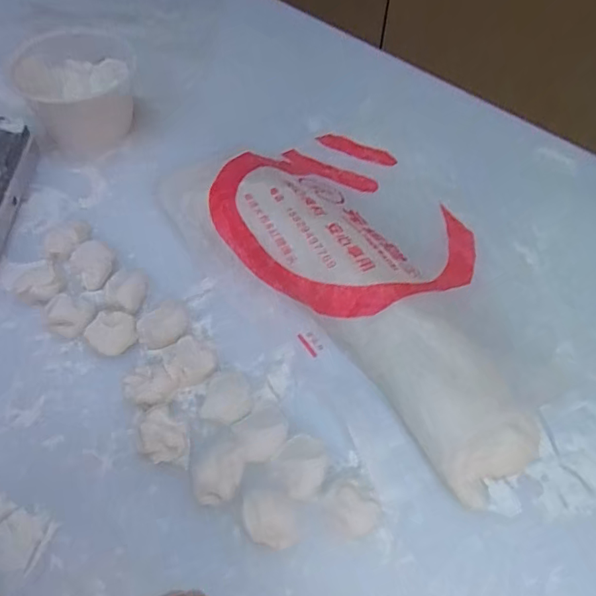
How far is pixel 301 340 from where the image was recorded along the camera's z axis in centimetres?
49.5

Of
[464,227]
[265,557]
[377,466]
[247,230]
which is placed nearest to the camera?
[265,557]

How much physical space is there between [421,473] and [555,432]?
12.7 centimetres

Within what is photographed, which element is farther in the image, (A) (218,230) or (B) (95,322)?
(A) (218,230)

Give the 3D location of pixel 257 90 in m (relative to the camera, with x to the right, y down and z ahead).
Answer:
(-0.082, -0.418, 1.061)

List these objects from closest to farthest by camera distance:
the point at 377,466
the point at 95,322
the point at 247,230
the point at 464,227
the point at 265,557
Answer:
the point at 265,557
the point at 377,466
the point at 95,322
the point at 247,230
the point at 464,227

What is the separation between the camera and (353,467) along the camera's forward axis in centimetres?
43.2

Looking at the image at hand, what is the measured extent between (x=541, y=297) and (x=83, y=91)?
0.606 meters

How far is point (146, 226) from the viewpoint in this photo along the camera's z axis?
561mm

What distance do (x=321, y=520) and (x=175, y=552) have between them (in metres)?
0.111

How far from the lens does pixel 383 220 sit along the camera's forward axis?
1.873 feet

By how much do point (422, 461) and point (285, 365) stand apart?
144mm

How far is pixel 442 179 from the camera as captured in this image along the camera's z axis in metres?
0.637

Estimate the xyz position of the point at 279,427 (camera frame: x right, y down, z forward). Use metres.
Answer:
(-0.015, 0.106, 0.430)

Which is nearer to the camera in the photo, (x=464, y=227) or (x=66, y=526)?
(x=66, y=526)

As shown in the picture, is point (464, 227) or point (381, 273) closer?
point (381, 273)

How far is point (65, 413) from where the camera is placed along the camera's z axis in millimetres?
451

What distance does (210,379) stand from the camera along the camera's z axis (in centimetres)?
46.3

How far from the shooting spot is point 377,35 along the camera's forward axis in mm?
1253

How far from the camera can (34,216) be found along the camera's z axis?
57.3 centimetres

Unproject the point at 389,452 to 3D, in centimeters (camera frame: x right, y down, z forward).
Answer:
(7.6, 12.8, 43.5)

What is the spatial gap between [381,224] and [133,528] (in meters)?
0.370

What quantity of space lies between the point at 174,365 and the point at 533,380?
31.1 cm
